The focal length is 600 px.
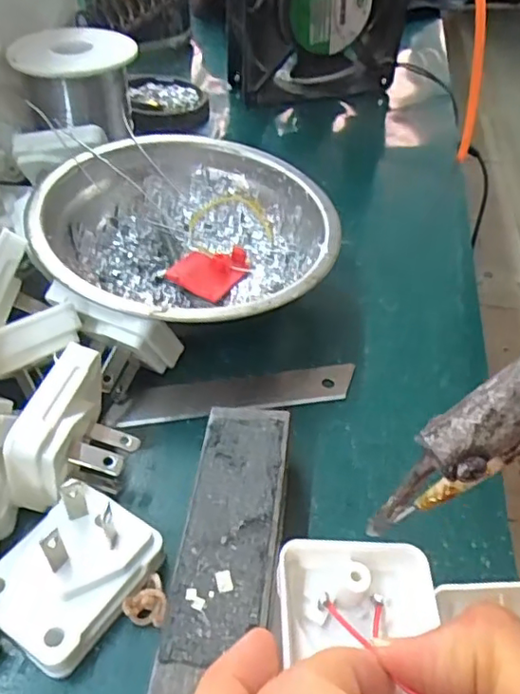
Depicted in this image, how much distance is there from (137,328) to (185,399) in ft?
0.126

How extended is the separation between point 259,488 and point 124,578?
0.156 feet

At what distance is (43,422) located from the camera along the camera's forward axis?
181mm

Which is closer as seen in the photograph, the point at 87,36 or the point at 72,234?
the point at 72,234

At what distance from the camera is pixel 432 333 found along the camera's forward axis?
0.272 metres

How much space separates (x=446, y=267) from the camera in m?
0.304

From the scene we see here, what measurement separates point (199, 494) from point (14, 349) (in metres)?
0.082

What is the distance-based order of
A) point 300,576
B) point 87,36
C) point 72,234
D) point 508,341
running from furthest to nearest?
point 508,341 > point 87,36 > point 72,234 > point 300,576

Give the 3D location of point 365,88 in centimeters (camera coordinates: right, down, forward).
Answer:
(8.1, -19.7, 46.7)

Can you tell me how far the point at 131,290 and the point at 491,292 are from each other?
4.463 ft

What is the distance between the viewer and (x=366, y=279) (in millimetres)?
300

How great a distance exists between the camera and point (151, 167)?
0.992ft

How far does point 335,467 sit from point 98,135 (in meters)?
0.207

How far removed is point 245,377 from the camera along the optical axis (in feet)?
0.818

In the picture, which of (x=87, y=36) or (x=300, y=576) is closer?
(x=300, y=576)

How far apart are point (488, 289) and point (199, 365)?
1.365 metres

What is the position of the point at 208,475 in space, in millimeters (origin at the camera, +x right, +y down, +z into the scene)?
(-16, 40, 188)

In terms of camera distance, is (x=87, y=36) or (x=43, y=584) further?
(x=87, y=36)

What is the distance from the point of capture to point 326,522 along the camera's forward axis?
7.95 inches

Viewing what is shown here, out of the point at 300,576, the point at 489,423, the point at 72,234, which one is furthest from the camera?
the point at 72,234

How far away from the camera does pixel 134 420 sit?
0.231 m

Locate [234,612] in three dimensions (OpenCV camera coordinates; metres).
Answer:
(-0.007, 0.070, 0.156)

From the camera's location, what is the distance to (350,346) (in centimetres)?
26.5
